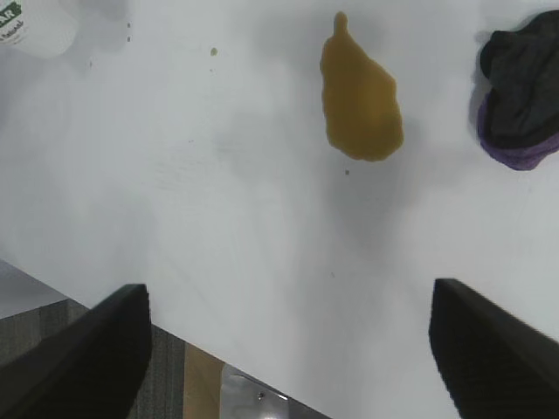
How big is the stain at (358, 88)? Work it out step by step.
Actual span ≈ 9.6 cm
Opposite edges: (350, 35), (369, 160)
Span in the image = √((369 − 350)² + (160 − 35)²) = 126 px
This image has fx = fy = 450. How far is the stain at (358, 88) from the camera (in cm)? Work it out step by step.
Depth = focal length × actual span ÷ span in the image = 450 × 9.6 ÷ 126 = 34.3 cm
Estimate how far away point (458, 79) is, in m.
0.302
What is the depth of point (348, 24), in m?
0.341
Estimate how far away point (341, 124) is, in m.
0.350
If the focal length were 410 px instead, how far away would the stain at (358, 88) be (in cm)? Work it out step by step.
Depth = focal length × actual span ÷ span in the image = 410 × 9.6 ÷ 126 = 31.2 cm
